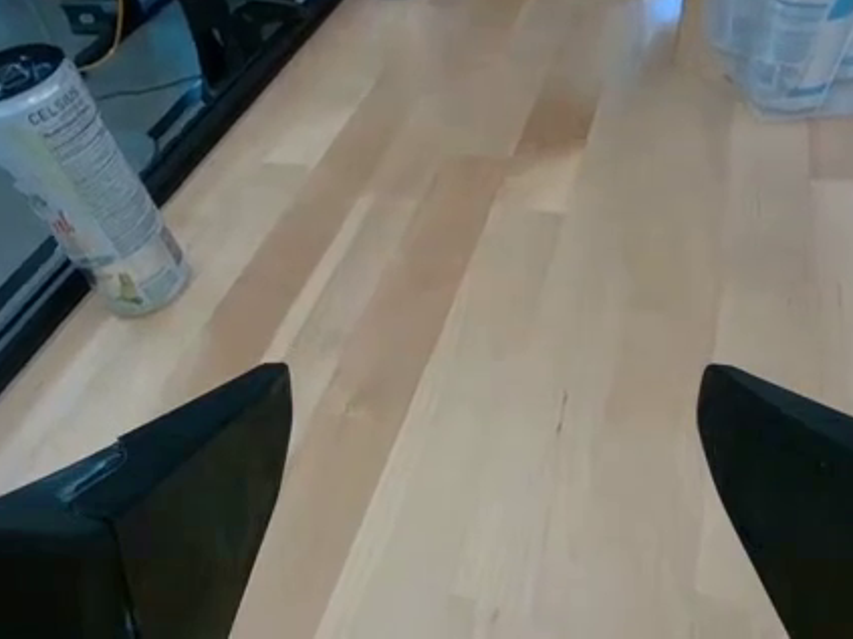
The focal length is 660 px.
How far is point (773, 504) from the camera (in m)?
0.084
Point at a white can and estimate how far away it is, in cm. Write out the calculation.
Position in the image: (69, 176)
Endpoints: (37, 212), (116, 143)
Apparent size = sqrt((116 - 37)**2 + (212 - 143)**2) = 105 px
Actual size ~ 5.4 cm
Depth = focal length * actual size / apparent size = 660 * 5.4 / 105 = 33.9 cm
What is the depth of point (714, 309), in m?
0.345
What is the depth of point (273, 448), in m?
0.098
